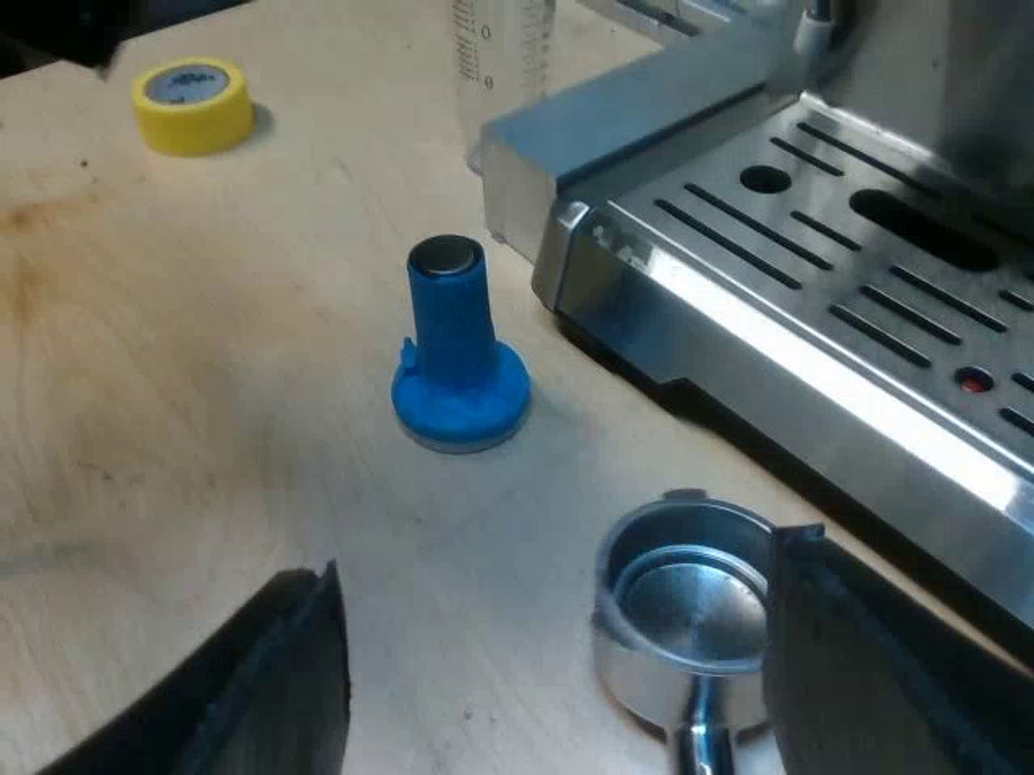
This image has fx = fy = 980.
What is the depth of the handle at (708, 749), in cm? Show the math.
Real size ~ 1.6 cm
Endpoints: (669, 749), (731, 749)
Size in pixels = 731 - 669 = 62 px
Depth = focal length * real size / size in pixels = 980 * 1.6 / 62 = 25.3 cm
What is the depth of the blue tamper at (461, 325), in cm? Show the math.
Real size ~ 7.7 cm
Endpoints: (461, 236), (461, 451)
Size in pixels = 451 - 236 = 215 px
Depth = focal length * real size / size in pixels = 980 * 7.7 / 215 = 35.1 cm
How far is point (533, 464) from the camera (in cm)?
34.9
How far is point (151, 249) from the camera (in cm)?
44.1
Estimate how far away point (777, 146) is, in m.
0.39
